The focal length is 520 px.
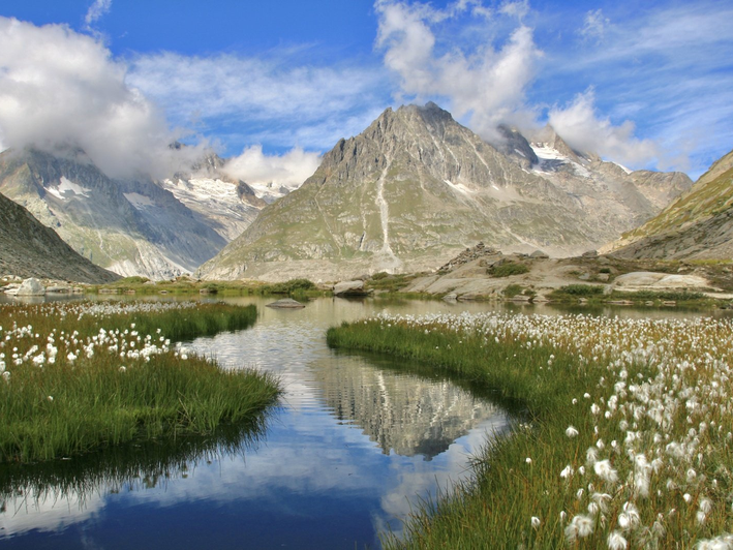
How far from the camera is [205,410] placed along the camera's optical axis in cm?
1423

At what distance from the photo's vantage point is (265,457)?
12.3 metres

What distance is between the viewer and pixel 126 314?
1273 inches

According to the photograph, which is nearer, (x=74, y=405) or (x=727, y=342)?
(x=74, y=405)

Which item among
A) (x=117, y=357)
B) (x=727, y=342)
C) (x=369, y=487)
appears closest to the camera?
(x=369, y=487)

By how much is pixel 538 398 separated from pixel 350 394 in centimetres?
662

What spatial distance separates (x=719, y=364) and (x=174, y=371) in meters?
15.9

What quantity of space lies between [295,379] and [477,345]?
881cm

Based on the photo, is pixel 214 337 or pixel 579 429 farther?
pixel 214 337

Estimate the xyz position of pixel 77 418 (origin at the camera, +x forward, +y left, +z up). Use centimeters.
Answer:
(1187, 678, -336)

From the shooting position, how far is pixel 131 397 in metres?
13.8

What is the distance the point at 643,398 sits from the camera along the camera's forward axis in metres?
10.2

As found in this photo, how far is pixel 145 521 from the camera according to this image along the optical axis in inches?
343

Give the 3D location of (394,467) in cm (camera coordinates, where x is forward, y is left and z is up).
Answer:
(1165, -62, -435)

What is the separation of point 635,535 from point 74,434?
11316mm

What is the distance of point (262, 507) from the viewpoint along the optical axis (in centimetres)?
949

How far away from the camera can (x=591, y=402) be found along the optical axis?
13002mm

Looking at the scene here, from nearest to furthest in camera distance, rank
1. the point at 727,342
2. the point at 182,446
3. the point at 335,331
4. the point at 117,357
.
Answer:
the point at 182,446 → the point at 117,357 → the point at 727,342 → the point at 335,331

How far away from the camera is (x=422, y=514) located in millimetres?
8085

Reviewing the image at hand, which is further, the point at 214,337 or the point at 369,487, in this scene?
the point at 214,337

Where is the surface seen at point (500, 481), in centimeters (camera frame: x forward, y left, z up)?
(864, -222, -343)

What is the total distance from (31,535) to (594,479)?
28.6 feet

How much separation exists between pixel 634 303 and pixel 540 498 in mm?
70448
